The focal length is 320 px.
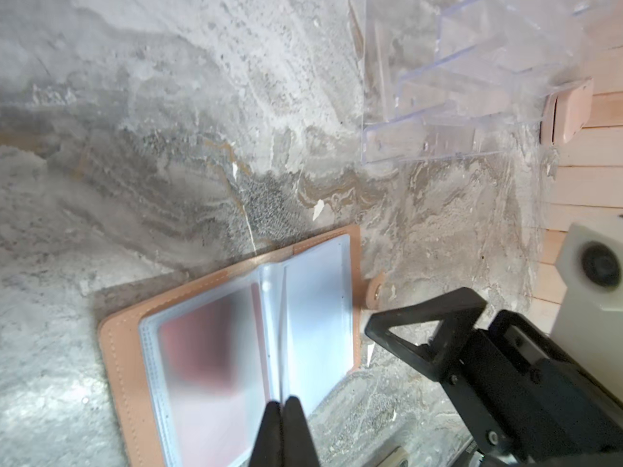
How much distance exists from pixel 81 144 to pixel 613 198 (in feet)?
2.668

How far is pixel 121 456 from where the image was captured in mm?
132

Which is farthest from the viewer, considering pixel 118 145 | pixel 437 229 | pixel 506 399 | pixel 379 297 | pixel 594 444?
pixel 437 229

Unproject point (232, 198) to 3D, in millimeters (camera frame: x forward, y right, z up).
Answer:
(151, -39, 16)

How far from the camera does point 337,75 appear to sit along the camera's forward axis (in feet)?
0.616

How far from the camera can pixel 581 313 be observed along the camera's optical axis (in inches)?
6.30

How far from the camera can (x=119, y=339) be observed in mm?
117

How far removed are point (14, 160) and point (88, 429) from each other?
0.327ft

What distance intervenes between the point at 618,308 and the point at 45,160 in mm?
221

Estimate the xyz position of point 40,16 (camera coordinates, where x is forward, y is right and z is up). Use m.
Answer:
(0.093, -0.085, 0.064)

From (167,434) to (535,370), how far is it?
0.184m

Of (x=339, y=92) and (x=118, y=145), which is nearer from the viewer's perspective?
(x=118, y=145)

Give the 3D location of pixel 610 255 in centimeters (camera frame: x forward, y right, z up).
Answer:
(14.2, 12.1, -0.8)

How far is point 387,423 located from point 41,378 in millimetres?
279

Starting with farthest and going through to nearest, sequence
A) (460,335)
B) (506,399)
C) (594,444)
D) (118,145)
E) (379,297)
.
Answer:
(379,297) → (460,335) → (506,399) → (594,444) → (118,145)

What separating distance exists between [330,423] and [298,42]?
237 millimetres

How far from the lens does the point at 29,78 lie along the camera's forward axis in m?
0.093

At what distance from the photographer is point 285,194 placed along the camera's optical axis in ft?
0.572

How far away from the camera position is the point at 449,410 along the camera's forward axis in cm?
41.3

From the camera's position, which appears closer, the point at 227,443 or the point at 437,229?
the point at 227,443

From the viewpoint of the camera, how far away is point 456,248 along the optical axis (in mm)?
348

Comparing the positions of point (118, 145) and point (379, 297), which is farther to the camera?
point (379, 297)

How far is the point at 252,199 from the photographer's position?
16.0 centimetres
